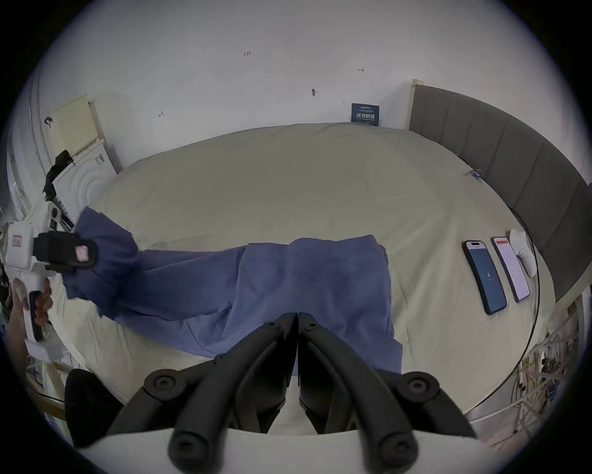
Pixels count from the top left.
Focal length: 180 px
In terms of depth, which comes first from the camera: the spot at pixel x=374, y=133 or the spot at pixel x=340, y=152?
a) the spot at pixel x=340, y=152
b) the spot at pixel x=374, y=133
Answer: a
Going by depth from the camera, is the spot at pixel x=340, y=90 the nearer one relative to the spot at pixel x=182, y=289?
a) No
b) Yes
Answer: a
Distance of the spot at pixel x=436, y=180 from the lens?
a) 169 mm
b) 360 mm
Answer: b
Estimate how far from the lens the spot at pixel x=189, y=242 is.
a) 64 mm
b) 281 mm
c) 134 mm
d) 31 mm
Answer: b
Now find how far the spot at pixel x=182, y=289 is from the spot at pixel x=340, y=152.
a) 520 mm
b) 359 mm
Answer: a
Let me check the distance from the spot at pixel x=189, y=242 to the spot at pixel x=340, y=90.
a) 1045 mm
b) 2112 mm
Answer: a
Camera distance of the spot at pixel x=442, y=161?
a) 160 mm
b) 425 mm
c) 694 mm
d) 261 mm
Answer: b
